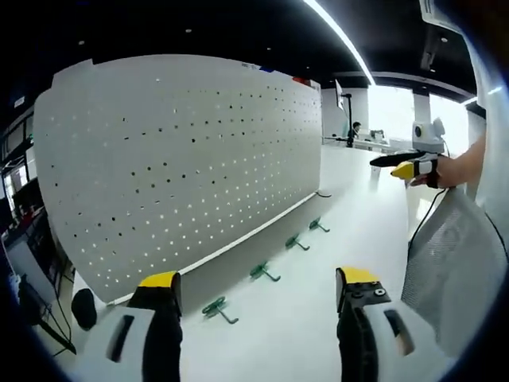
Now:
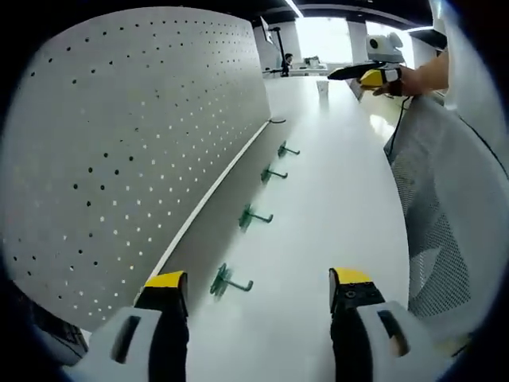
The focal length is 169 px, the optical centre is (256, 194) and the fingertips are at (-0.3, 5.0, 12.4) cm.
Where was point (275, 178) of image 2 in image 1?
[297, 248]
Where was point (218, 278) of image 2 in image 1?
[213, 305]
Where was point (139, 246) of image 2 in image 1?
[166, 254]
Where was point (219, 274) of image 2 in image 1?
[216, 303]
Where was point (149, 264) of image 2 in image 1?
[166, 270]
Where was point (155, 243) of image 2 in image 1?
[179, 258]
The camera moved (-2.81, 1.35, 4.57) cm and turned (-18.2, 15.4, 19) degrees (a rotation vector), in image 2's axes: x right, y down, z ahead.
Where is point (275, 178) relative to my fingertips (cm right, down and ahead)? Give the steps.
In image 1: (297, 248)
Lens distortion: too large to triangulate
Depth by eye ≈ 31.7 cm
Right of the camera = (x - centre x) * depth / focal length = (275 - 256) * 31.7 / 169 = 3.6 cm
Down from the camera = (y - centre y) * depth / focal length = (178 - 194) * 31.7 / 169 = -3.0 cm
From the fingertips = (right, down, depth) - fingertips = (3.6, -3.0, 31.7) - (-0.3, 5.0, 12.4) = (3.9, -8.0, 19.3) cm
Between the fingers? no
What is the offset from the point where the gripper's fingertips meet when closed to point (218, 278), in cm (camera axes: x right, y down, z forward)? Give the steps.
In image 1: (213, 305)
Lens distortion: too large to triangulate
Depth by eye ≈ 18.5 cm
Right of the camera ≈ -4.7 cm
Down from the camera ≈ 10.3 cm
From the fingertips = (right, down, depth) - fingertips = (-4.7, 10.3, 18.5) - (-0.3, 5.0, 12.4) = (-4.4, 5.3, 6.1) cm
Between the fingers? no
